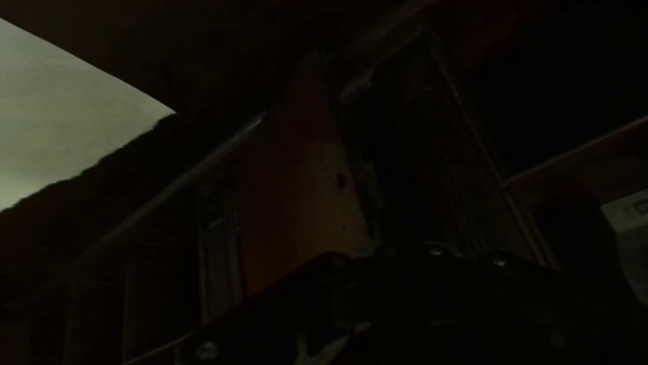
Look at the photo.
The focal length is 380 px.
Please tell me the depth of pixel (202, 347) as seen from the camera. 3.5 in or so.
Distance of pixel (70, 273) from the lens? It's roughly 18.0 in from the lens.
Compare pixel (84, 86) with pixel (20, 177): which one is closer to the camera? Pixel (84, 86).
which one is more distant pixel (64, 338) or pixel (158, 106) Pixel (64, 338).
